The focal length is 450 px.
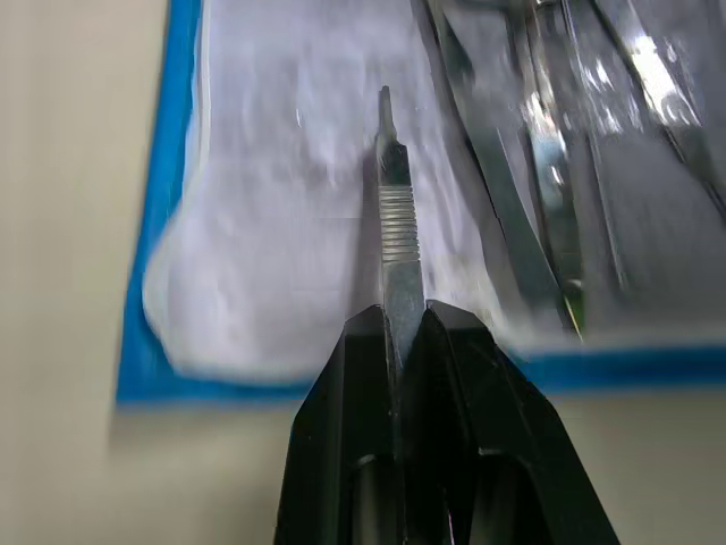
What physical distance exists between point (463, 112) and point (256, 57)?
0.071 metres

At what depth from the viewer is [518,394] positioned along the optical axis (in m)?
0.065

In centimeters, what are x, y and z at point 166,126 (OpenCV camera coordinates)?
(-6.4, -4.7, 14.5)

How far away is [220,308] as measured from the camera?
0.417ft

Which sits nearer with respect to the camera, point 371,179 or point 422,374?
point 422,374

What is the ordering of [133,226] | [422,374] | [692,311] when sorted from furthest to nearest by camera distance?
[133,226] → [692,311] → [422,374]

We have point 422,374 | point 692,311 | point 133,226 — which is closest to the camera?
point 422,374

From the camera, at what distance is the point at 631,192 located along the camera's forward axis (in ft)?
0.408

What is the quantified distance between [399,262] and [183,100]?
9.8 centimetres

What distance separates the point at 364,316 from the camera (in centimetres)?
8.8

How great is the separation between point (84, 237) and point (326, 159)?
79 millimetres

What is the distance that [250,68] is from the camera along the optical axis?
0.483 ft

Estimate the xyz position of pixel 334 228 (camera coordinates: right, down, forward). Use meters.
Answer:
(-0.008, -0.013, 0.130)

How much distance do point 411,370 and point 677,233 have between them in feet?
0.292

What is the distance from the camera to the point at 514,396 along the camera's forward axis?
0.065m

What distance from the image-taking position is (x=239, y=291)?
12.8cm

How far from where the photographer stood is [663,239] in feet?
0.395

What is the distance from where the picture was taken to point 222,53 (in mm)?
150

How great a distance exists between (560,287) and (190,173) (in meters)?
0.114

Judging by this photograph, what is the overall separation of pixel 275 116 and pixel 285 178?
22 mm

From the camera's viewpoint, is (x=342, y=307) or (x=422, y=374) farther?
(x=342, y=307)

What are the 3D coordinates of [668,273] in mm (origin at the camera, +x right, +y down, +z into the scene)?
(81, 0, 118)
